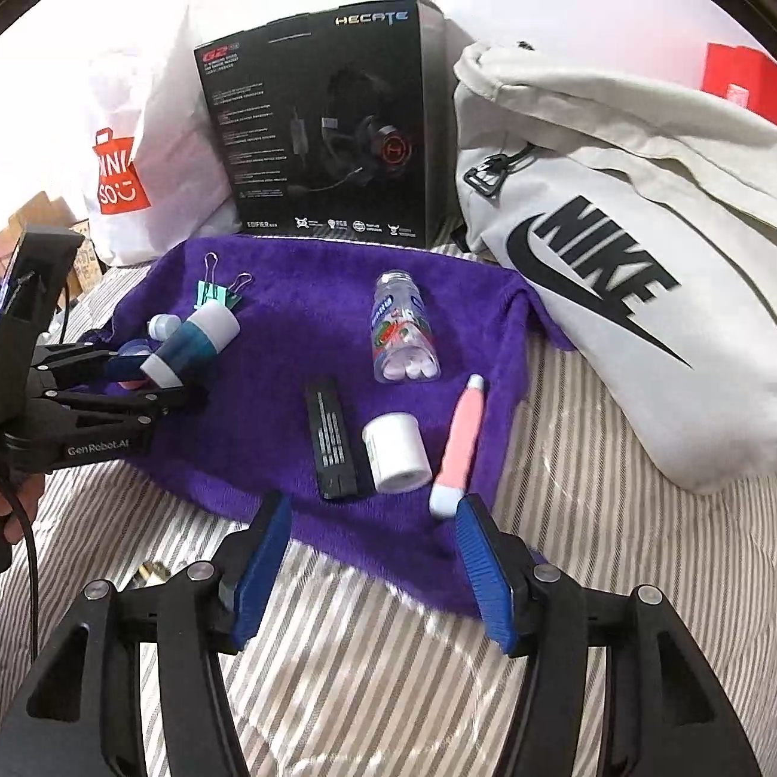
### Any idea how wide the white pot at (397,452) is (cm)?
About 2.7 centimetres

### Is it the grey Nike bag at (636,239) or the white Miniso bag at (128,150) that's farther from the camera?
The white Miniso bag

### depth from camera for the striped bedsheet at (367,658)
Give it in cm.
About 14.2 centimetres

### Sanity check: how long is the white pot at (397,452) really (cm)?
About 4.0 centimetres

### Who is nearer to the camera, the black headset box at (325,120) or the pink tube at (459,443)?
The pink tube

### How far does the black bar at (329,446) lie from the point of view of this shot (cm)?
About 19.1 centimetres

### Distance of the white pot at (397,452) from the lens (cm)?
About 16.9 centimetres

